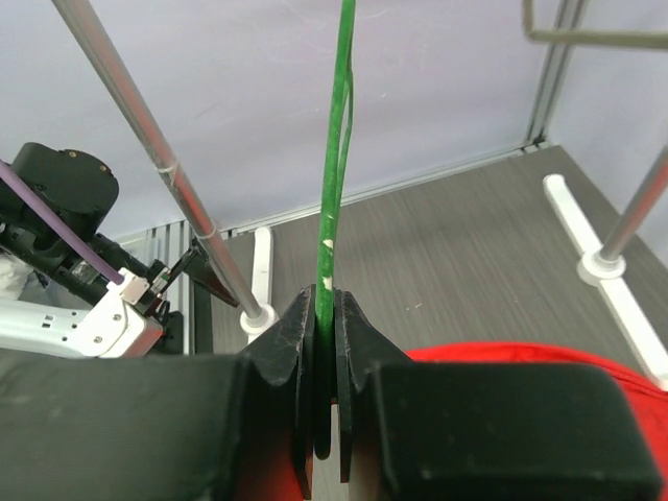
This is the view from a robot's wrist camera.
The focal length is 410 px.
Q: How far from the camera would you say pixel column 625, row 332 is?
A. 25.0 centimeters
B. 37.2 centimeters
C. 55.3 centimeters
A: C. 55.3 centimeters
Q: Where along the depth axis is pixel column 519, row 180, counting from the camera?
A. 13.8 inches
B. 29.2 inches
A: B. 29.2 inches
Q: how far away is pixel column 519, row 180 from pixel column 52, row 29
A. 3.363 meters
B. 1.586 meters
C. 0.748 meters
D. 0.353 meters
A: C. 0.748 meters
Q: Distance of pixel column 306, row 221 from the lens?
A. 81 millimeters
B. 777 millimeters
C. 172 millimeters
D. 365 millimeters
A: B. 777 millimeters
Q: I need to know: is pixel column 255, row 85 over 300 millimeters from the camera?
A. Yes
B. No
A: A. Yes
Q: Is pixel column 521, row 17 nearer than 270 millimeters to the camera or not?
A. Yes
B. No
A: B. No
